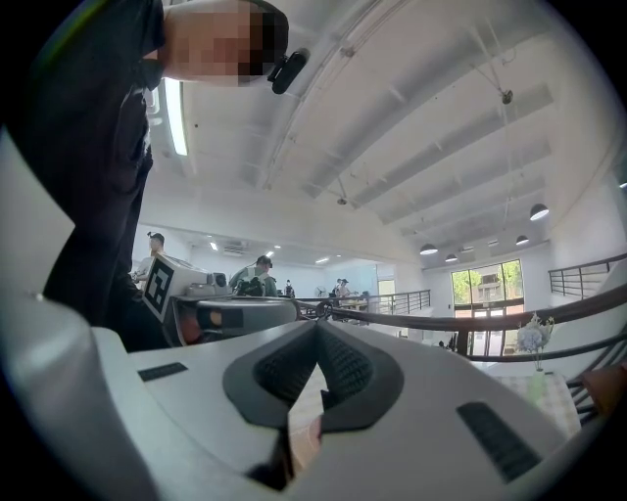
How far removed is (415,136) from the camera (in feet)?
6.70

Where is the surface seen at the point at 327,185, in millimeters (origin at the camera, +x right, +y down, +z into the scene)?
(259, -1477, 3243)

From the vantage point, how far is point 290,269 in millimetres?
6234

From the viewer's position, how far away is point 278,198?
11.446 ft

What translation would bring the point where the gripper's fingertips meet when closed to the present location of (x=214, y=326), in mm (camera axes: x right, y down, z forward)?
(-98, 26, 19)

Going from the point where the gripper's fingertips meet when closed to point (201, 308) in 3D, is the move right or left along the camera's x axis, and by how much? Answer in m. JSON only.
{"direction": "left", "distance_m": 0.113}

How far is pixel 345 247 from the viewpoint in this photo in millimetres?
4192

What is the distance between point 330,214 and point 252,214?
2077 mm

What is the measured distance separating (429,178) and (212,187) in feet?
17.05

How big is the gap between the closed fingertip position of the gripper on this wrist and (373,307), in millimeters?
5394

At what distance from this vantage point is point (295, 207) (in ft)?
12.02

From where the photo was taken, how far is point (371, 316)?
1.14m

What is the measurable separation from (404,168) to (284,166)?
8.793 ft

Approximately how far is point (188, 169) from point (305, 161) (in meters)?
2.41

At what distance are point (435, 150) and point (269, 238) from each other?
159.82 inches

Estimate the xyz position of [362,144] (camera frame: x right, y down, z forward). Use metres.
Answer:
(0.831, -1.888, 2.272)

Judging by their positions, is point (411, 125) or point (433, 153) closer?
point (411, 125)

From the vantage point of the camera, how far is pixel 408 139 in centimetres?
214.0

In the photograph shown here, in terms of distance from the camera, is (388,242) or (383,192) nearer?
(383,192)

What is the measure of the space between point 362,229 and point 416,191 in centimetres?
193.7

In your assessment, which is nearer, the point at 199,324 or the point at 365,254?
the point at 199,324

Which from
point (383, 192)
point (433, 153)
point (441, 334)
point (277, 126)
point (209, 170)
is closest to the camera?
point (277, 126)

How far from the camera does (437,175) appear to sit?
281.3 cm

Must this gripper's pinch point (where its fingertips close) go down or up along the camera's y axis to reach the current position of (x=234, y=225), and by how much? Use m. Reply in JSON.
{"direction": "up", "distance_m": 0.587}

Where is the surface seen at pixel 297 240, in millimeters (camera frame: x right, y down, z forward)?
(-461, -235, 3581)

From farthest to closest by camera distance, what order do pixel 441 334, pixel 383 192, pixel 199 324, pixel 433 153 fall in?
pixel 441 334 → pixel 383 192 → pixel 433 153 → pixel 199 324

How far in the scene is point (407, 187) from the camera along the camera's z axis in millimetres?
3409
